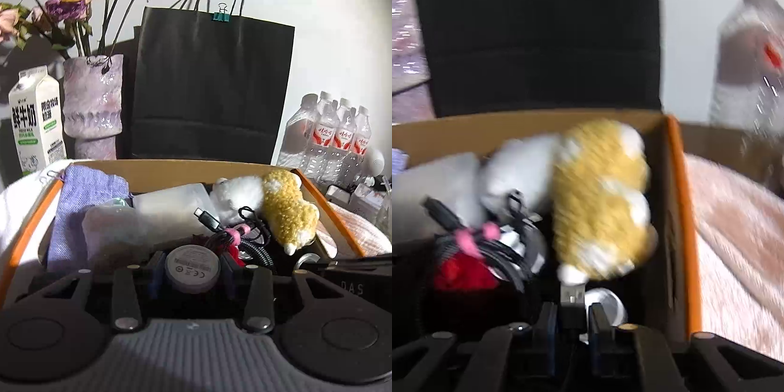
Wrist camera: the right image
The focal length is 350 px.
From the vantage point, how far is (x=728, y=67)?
15.43 inches

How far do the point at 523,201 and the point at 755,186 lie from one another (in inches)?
6.71

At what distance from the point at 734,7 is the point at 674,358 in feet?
1.310

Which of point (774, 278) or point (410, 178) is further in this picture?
point (410, 178)

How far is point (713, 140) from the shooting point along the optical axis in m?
0.415

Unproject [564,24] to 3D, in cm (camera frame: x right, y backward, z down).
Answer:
(-2.0, -30.0, -16.1)

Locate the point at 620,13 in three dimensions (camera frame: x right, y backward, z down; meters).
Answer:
(0.030, -0.279, -0.162)

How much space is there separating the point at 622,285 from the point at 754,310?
0.088 m

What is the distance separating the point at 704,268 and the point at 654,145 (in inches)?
3.67

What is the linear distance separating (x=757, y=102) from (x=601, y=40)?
23.3 cm

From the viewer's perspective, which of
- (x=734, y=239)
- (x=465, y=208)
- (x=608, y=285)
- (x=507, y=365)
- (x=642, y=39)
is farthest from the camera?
(x=642, y=39)

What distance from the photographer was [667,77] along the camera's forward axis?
42.0 cm

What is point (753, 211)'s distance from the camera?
24.0cm

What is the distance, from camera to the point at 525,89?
13.83 inches

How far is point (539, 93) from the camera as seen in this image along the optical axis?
0.351 metres

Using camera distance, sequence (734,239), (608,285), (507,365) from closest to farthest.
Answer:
(507,365) → (608,285) → (734,239)

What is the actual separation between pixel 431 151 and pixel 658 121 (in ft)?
0.637

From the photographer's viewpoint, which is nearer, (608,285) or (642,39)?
(608,285)

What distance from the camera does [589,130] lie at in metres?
0.211

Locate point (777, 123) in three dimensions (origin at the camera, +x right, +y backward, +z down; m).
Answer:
(0.252, -0.413, -0.102)

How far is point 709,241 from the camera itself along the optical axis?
24.4cm

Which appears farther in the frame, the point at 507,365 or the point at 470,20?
the point at 470,20

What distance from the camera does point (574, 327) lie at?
0.122m
